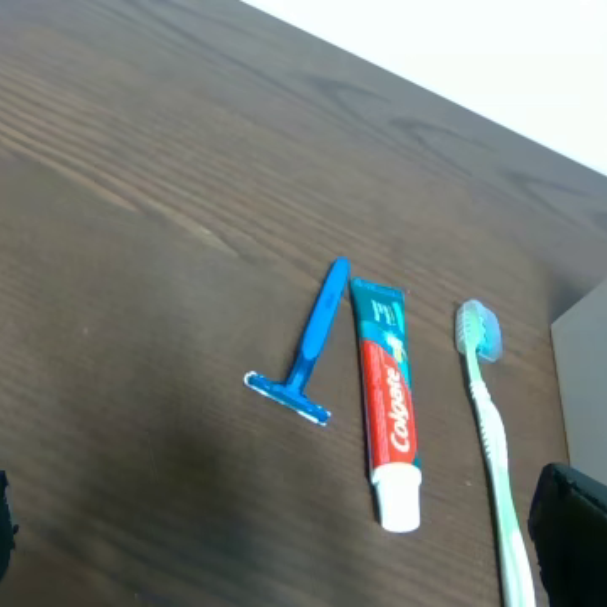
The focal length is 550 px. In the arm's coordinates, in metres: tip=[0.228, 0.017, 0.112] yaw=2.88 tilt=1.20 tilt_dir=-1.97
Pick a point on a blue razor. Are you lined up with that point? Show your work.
Blue razor: at (284, 393)
Going straight down, the gripper lands: below the picture
Offset right in the picture ≈ 0.055 m
Offset up in the picture ≈ 0.103 m
Picture right, in the arm's axes = (cos(yaw), sin(yaw)) = (cos(2.88), sin(2.88)) = (-0.966, 0.259)
Picture up, in the arm's axes = (-sin(yaw), cos(yaw)) = (-0.259, -0.966)
Move = offset right × picture right + offset up × picture up = 0.055 × (-0.966, 0.259) + 0.103 × (-0.259, -0.966) = (-0.080, -0.085) m
New position = tip + move = (0.228, 0.017) + (-0.080, -0.085) = (0.148, -0.068) m
Length of the move = √((-0.080)² + (-0.085)²) = 0.117 m
Lined up (within 0.02 m)? 0.117 ≥ 0.02, so no
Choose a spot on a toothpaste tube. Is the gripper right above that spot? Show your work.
Toothpaste tube: at (378, 300)
Going straight down, the gripper lands: below the picture
Offset right in the picture ≈ 0.114 m
Offset up in the picture ≈ 0.175 m
Picture right, in the arm's axes = (cos(yaw), sin(yaw)) = (cos(2.88), sin(2.88)) = (-0.966, 0.259)
Picture up, in the arm's axes = (-sin(yaw), cos(yaw)) = (-0.259, -0.966)
Move = offset right × picture right + offset up × picture up = 0.114 × (-0.966, 0.259) + 0.175 × (-0.259, -0.966) = (-0.155, -0.140) m
New position = tip + move = (0.228, 0.017) + (-0.155, -0.140) = (0.073, -0.123) m
Length of the move = √((-0.155)² + (-0.140)²) = 0.209 m
Lined up (within 0.02 m)? 0.209 ≥ 0.02, so no
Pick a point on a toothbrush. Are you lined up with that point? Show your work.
Toothbrush: at (479, 339)
Going straight down, the gripper lands: below the picture
Offset right in the picture ≈ 0.177 m
Offset up in the picture ≈ 0.161 m
Picture right, in the arm's axes = (cos(yaw), sin(yaw)) = (cos(2.88), sin(2.88)) = (-0.966, 0.259)
Picture up, in the arm's axes = (-sin(yaw), cos(yaw)) = (-0.259, -0.966)
Move = offset right × picture right + offset up × picture up = 0.177 × (-0.966, 0.259) + 0.161 × (-0.259, -0.966) = (-0.213, -0.110) m
New position = tip + move = (0.228, 0.017) + (-0.213, -0.110) = (0.015, -0.093) m
Length of the move = √((-0.213)² + (-0.110)²) = 0.240 m
Lined up (within 0.02 m)? 0.240 ≥ 0.02, so no
